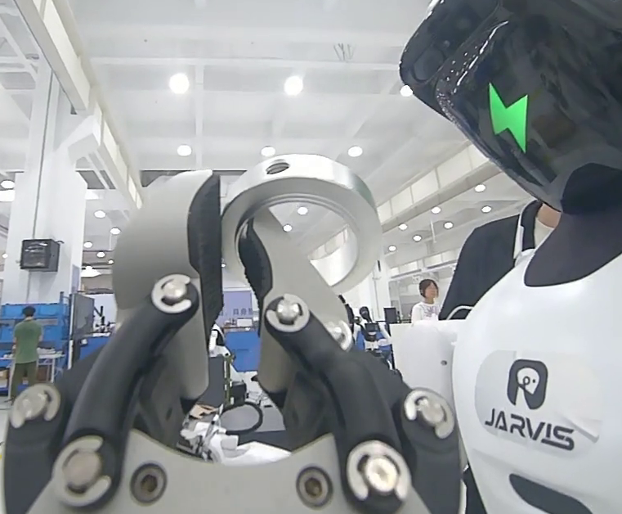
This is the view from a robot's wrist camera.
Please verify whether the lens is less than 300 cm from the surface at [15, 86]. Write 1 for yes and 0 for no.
0

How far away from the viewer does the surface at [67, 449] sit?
around 5.8 cm

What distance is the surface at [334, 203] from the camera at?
around 12.9 cm

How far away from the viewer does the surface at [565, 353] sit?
around 28.4 cm

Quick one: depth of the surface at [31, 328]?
around 524.4 cm

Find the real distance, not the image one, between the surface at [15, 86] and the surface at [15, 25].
around 129.3 cm

